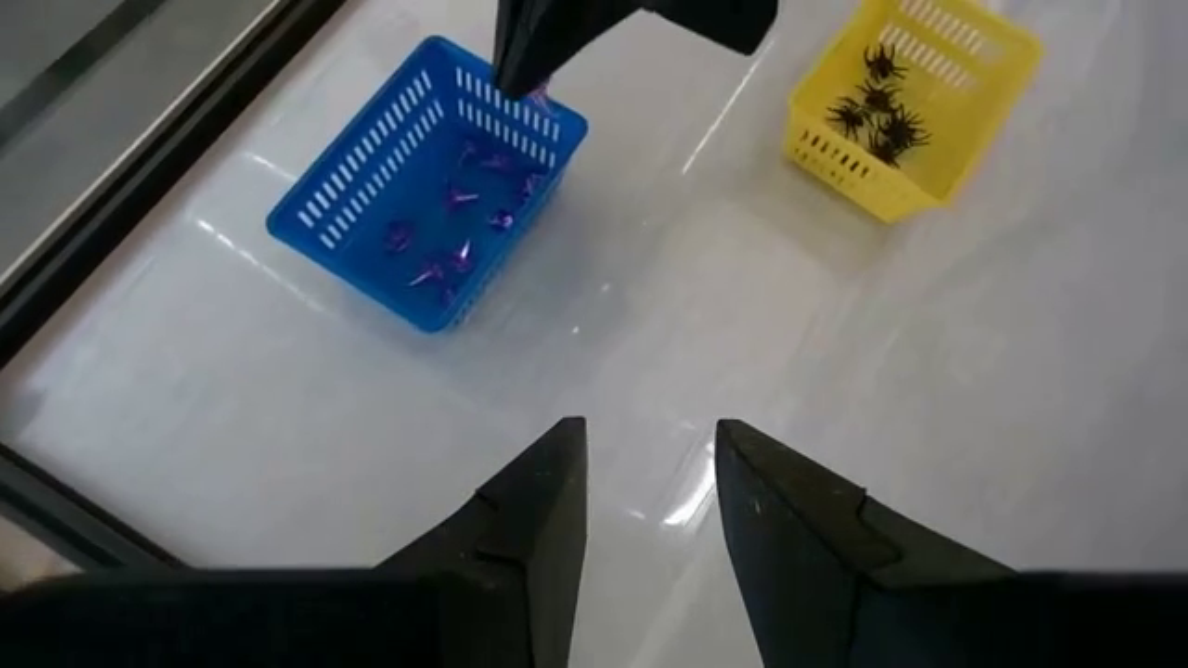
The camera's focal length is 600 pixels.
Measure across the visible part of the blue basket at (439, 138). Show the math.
Actual size ~ 11.7 cm
Edges: (349, 126), (522, 235)
Apparent size = sqrt((522 - 349)**2 + (235 - 126)**2) = 204 px
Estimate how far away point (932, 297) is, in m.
0.391
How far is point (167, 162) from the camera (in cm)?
37.0
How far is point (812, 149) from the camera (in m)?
0.383
